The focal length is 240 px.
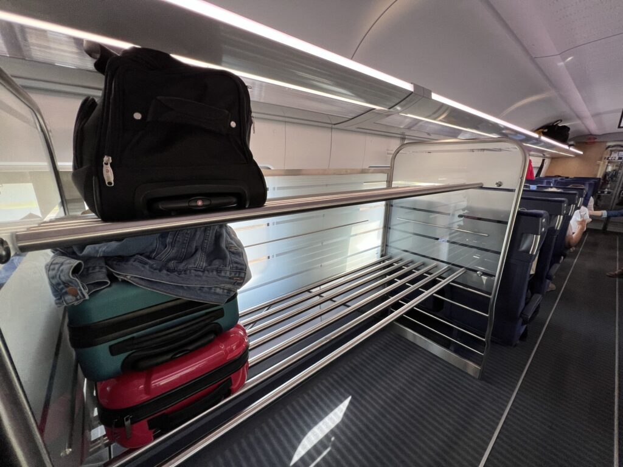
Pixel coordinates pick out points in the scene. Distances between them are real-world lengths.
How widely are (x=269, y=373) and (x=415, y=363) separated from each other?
158 centimetres

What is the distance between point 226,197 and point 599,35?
9.95ft

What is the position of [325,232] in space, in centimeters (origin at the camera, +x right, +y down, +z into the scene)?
(15, -1, 269)

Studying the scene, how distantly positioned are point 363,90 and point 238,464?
2.34m

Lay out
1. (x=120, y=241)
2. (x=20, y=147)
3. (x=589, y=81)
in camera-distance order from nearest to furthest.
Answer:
(x=120, y=241), (x=20, y=147), (x=589, y=81)

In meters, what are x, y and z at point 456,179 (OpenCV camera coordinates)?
(1.28, -0.47, 2.16)

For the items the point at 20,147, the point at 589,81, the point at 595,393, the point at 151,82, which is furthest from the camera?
the point at 589,81

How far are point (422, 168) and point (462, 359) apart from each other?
1.70 metres

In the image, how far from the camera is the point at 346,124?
7.86 ft

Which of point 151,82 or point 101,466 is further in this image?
point 101,466

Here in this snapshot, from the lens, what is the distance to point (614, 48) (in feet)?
6.73

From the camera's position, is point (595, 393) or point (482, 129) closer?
point (595, 393)

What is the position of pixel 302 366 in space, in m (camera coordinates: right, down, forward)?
(-0.08, 1.14, 2.08)

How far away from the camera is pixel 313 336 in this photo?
98.0 inches

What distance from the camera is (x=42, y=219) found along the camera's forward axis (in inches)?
33.9

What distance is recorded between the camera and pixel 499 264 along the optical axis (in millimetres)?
1837

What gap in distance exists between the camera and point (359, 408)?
5.63 ft

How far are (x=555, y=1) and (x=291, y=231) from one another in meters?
2.35

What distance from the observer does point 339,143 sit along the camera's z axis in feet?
8.45

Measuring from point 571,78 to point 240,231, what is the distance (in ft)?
13.3

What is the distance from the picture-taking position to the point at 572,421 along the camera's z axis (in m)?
1.67

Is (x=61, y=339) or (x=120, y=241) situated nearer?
(x=120, y=241)

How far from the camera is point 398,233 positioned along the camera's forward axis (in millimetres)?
2592
